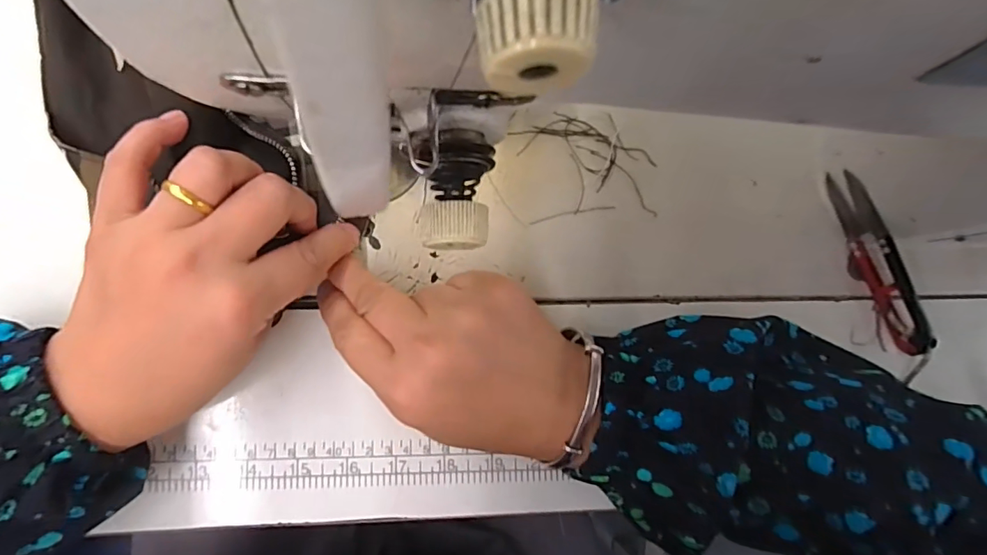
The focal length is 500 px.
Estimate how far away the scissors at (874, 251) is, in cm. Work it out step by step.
Edges: (843, 171), (921, 356)
Actual size parallel to the image plane ≈ 10.9 cm
Apparent size = √((921 − 843)² + (356 − 171)²) = 201 px
Depth = focal length × actual size ÷ apparent size = 500 × 10.9 ÷ 201 = 27.1 cm
